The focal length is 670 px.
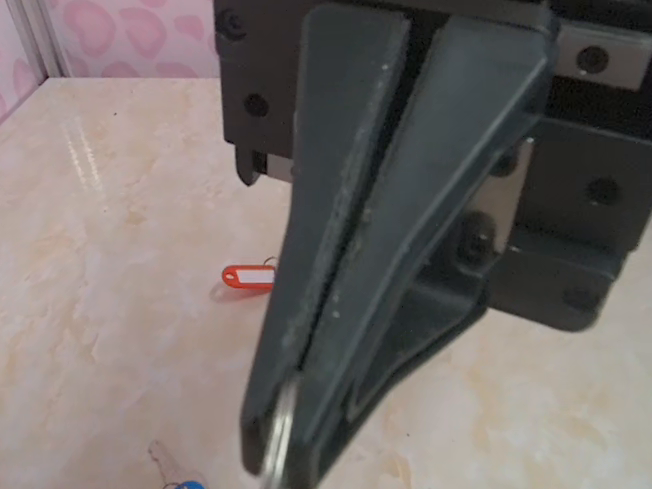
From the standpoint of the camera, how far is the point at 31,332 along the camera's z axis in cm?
49.0

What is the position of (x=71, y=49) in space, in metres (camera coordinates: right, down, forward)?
(-0.335, -0.238, 0.834)

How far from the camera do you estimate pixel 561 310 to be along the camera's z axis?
161 mm

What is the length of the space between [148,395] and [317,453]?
0.364m

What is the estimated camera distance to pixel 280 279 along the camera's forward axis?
0.106 metres

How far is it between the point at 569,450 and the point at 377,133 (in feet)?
1.040

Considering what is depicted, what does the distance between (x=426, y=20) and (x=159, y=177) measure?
0.520 meters

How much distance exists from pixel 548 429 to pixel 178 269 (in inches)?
11.12

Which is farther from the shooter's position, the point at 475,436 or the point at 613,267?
the point at 475,436

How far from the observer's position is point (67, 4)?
2.604ft

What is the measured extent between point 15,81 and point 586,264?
808 millimetres

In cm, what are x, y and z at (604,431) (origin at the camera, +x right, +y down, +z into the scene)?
(15.0, 9.5, 39.4)

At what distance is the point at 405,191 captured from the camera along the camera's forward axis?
0.363 feet

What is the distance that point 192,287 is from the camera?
507mm

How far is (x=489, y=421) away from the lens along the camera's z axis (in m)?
0.404

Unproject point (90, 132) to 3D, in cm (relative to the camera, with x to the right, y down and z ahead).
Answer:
(-25.6, -11.3, 69.6)

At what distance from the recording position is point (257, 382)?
0.326ft

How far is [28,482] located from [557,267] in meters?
0.361

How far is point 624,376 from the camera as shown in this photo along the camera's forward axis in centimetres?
41.9
